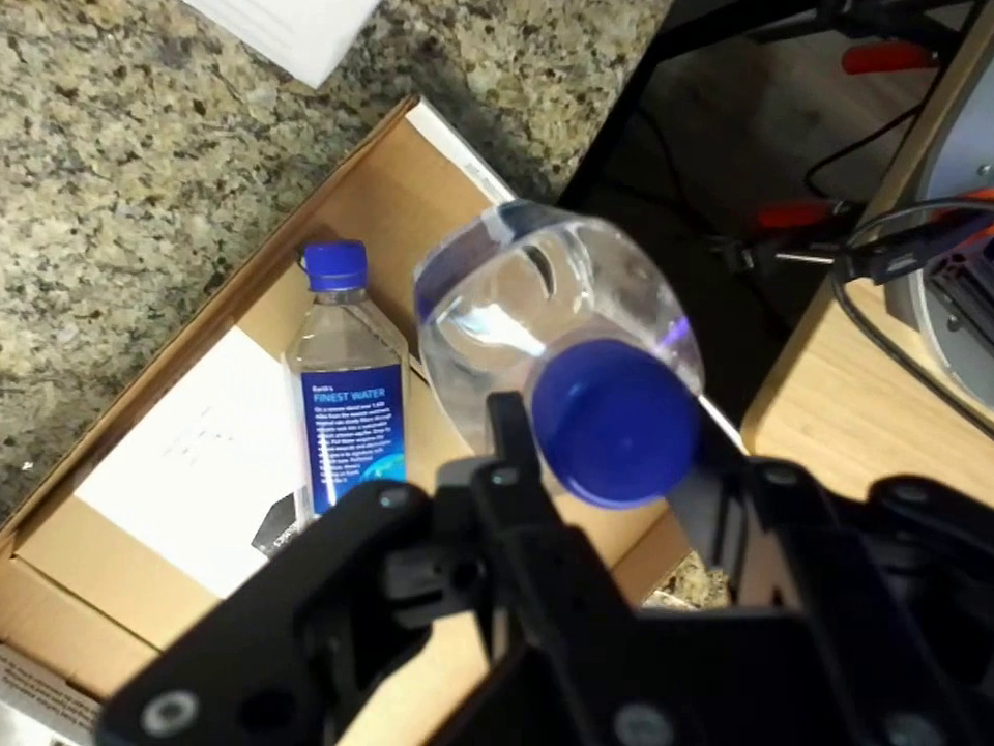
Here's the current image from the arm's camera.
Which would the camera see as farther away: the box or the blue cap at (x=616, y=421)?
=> the box
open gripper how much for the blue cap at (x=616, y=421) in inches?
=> 1.4 in
